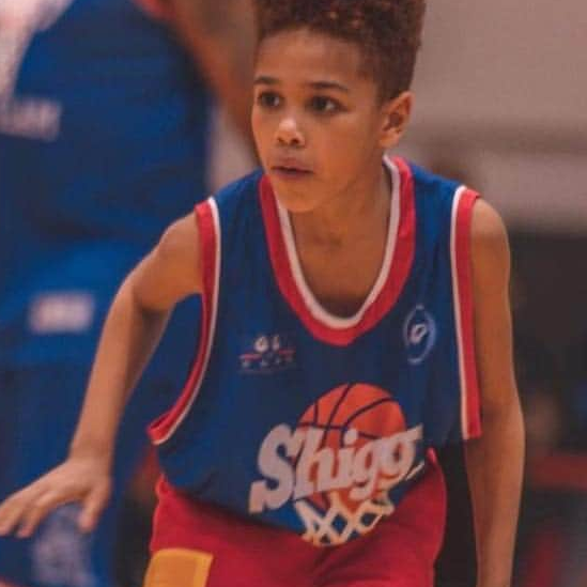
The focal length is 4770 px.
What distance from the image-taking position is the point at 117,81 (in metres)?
8.93

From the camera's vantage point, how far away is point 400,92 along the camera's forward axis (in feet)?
20.6

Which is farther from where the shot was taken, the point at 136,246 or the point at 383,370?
the point at 136,246

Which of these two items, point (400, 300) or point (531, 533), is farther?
point (531, 533)

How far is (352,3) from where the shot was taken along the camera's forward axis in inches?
240

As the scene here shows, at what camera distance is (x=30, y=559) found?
8713 millimetres

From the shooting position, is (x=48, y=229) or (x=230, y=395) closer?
(x=230, y=395)

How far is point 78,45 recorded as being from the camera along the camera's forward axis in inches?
352

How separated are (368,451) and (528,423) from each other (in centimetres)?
1187

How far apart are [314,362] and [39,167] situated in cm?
271

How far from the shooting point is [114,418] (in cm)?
625

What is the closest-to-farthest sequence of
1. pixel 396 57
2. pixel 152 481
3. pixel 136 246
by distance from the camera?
pixel 396 57 → pixel 136 246 → pixel 152 481

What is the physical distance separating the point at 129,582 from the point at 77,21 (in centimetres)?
166

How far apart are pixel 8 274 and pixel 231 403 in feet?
9.18

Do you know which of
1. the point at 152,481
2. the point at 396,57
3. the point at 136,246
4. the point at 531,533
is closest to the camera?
the point at 396,57

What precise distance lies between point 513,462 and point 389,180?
0.42 m

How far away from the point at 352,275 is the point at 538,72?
51.9 feet

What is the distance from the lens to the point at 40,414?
8.76 m

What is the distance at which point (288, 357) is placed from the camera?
6.35 metres

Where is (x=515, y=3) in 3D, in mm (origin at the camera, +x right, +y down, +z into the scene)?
(1019, -1328, 21905)

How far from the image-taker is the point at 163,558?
643cm

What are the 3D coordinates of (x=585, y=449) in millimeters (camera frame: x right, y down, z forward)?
(1188, 635, 19424)

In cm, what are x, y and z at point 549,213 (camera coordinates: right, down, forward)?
(120, -38, 2252)
